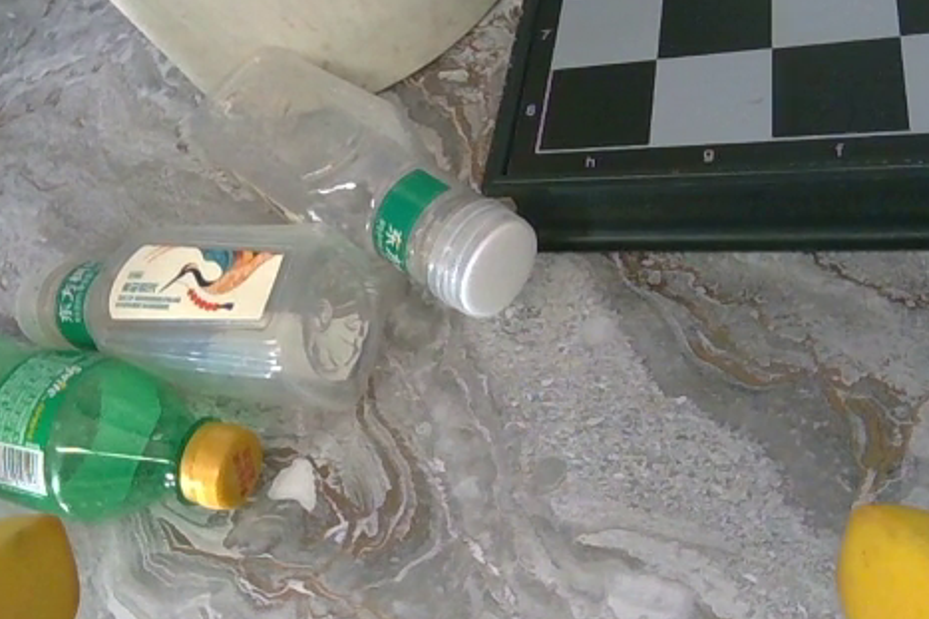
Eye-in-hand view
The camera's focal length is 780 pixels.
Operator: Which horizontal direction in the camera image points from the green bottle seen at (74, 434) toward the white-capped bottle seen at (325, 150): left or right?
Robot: right
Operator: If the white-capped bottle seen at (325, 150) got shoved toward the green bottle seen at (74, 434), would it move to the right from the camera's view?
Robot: no
